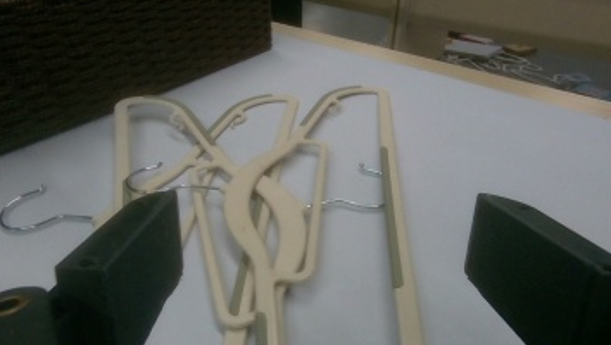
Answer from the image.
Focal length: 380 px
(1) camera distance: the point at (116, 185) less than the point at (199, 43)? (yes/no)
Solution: Yes.
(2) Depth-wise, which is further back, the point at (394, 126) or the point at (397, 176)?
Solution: My answer is the point at (394, 126).
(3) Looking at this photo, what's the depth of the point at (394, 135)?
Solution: That's 14.2 inches.
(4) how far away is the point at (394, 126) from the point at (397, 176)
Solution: It's about 3.2 inches.
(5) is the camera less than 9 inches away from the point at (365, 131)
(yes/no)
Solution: No.
